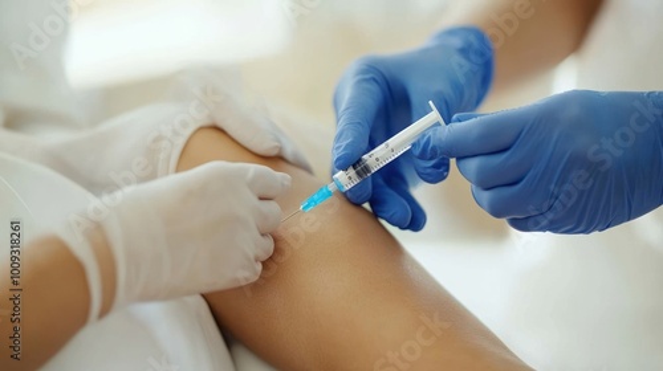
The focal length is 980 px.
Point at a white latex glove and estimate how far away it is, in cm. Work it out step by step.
Pixel: (190, 233)
Endpoints: (86, 270), (288, 186)
Size in the image = √((288 − 86)² + (270 − 186)²) = 219 px
Physical size ≈ 13.9 cm
Distance from the camera = focal length × physical size ÷ size in the image = 980 × 13.9 ÷ 219 = 62.2 cm
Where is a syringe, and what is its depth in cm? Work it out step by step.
Pixel: (371, 160)
Endpoints: (281, 221), (439, 114)
Size in the image = √((439 − 281)² + (221 − 114)²) = 191 px
Physical size ≈ 12.8 cm
Distance from the camera = focal length × physical size ÷ size in the image = 980 × 12.8 ÷ 191 = 65.7 cm
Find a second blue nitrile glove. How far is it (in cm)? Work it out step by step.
Pixel: (402, 104)
Endpoints: (354, 202), (460, 27)
Size in the image = √((460 − 354)² + (202 − 27)²) = 205 px
Physical size ≈ 15.9 cm
Distance from the camera = focal length × physical size ÷ size in the image = 980 × 15.9 ÷ 205 = 76.0 cm
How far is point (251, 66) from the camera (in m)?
1.079
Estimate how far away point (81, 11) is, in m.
1.022
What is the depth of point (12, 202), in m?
0.610
